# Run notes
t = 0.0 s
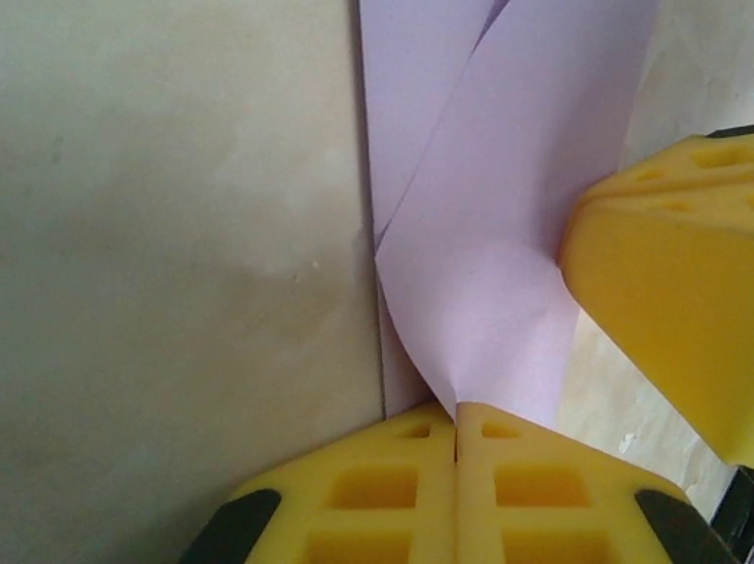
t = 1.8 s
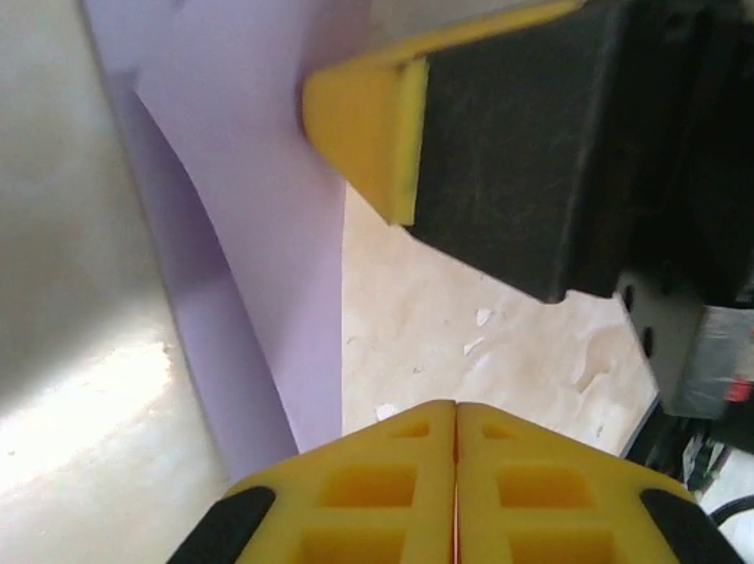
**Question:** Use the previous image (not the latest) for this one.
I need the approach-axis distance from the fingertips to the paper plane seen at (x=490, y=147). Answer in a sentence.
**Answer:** That'd be 0.6 inches.

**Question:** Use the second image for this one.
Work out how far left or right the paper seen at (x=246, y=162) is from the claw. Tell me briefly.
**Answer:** 1.8 inches left, approximately.

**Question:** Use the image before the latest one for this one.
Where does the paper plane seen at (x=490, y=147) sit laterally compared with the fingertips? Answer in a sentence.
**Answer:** My estimate is 0.2 inches right.

